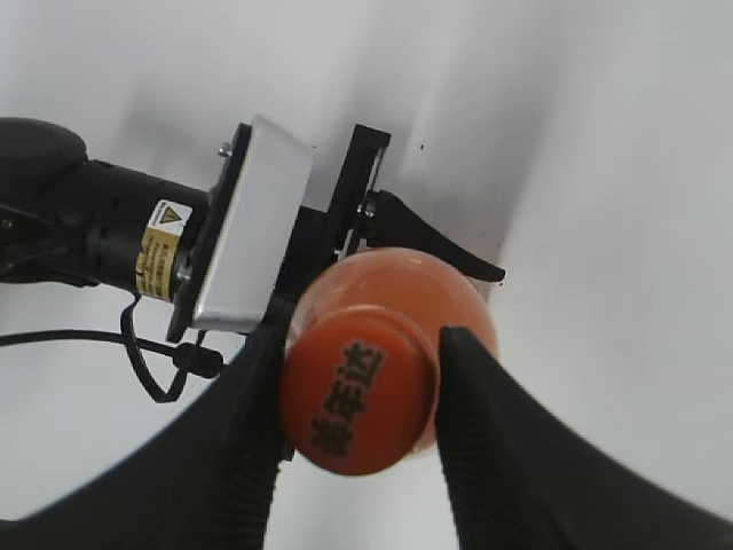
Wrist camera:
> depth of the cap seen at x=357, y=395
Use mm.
105
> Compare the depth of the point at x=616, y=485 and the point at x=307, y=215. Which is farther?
point at x=307, y=215
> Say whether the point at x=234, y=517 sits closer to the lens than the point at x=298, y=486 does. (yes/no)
yes
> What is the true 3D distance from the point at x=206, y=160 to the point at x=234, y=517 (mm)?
315
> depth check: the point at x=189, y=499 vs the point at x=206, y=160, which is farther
point at x=206, y=160
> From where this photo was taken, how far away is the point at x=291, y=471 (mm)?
353
